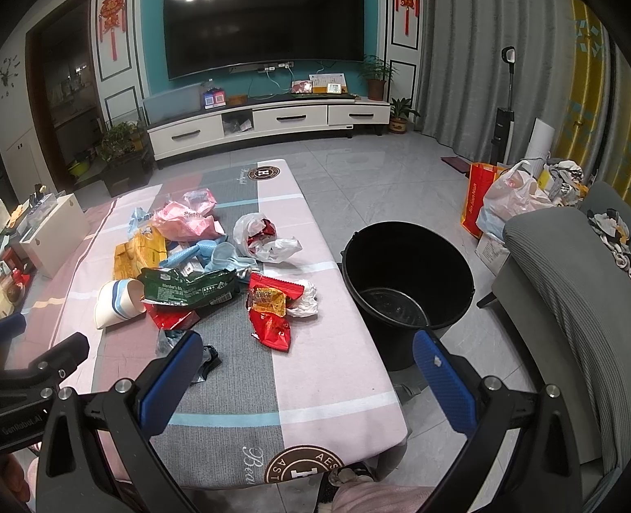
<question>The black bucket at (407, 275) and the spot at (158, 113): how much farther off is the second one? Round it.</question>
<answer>0.9 m</answer>
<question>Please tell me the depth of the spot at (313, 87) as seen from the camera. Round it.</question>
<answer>1.9 m</answer>
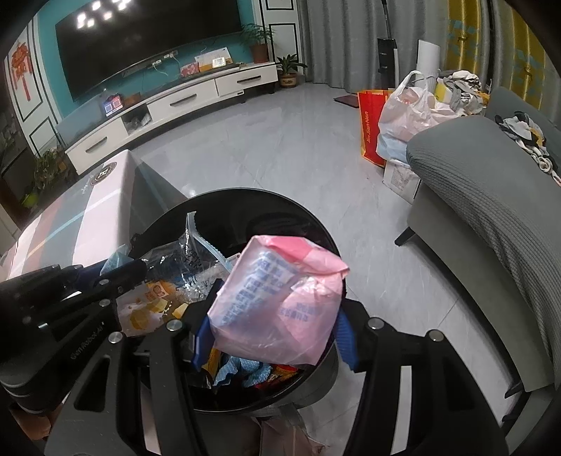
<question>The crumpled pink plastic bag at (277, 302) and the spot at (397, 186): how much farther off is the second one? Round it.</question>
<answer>0.7 m</answer>
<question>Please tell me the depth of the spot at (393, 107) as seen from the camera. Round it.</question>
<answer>0.6 m</answer>
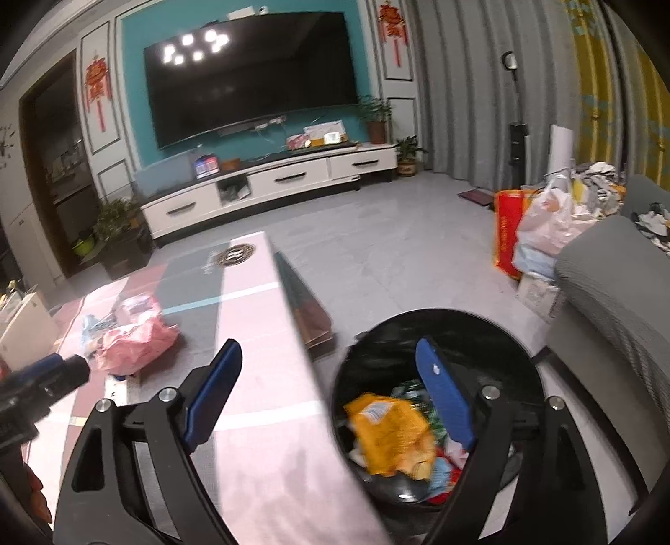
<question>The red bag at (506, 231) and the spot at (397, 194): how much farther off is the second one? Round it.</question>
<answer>1.0 m</answer>
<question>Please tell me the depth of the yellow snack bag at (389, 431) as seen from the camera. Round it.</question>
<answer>0.2 m</answer>
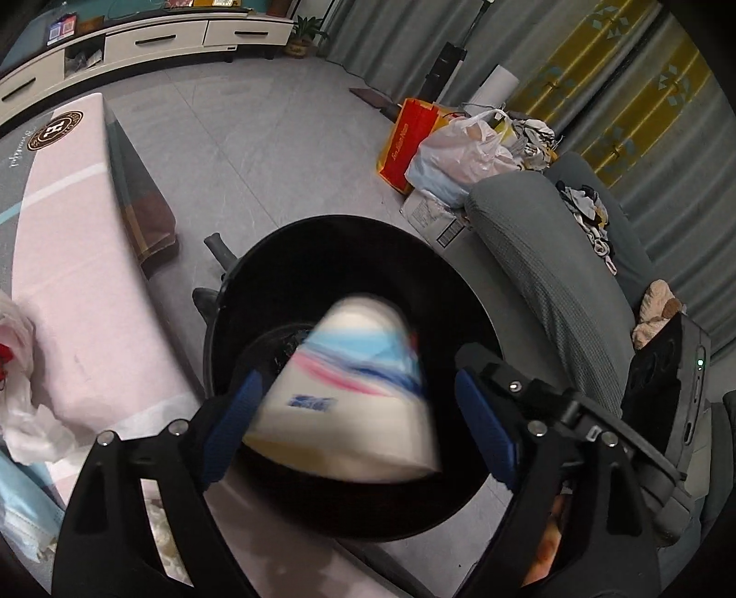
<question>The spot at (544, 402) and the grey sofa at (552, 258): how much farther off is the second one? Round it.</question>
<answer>0.4 m</answer>
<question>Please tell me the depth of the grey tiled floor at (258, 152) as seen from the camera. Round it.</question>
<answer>0.9 m</answer>
